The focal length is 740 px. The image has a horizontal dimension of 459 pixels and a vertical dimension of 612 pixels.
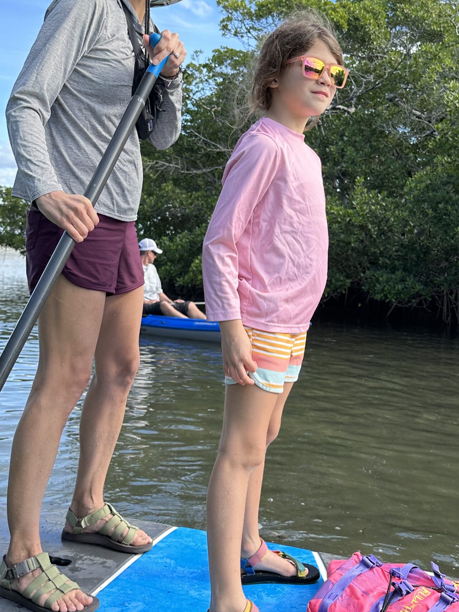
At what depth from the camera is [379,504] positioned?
4.58m

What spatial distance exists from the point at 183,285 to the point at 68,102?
21869mm

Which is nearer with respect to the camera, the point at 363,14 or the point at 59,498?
the point at 59,498

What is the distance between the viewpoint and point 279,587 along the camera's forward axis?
2.54m

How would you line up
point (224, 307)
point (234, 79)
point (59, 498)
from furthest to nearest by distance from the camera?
point (234, 79) > point (59, 498) > point (224, 307)

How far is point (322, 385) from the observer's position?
8.69m

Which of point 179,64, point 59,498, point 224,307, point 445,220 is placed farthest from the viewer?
point 445,220

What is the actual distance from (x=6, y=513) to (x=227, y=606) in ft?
3.98

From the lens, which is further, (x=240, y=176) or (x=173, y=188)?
(x=173, y=188)

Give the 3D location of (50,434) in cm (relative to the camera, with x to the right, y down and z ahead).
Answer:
(-56, 40, 237)

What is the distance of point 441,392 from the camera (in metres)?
8.71

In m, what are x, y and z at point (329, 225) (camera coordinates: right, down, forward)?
(2.42, -1.95, 17.78)

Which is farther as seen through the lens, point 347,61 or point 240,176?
point 347,61

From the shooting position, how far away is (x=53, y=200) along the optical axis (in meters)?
2.12

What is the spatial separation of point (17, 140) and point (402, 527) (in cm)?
310

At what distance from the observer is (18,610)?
7.57ft

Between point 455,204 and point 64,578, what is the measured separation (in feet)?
48.4

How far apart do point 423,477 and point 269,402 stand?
3.41 metres

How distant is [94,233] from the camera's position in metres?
2.37

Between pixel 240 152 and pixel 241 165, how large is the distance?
0.16 ft

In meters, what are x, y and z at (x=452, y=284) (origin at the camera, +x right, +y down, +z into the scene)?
(5.43, -0.51, 17.91)

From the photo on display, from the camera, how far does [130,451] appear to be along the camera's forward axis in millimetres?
5521

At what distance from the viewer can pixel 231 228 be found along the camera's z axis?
6.93ft
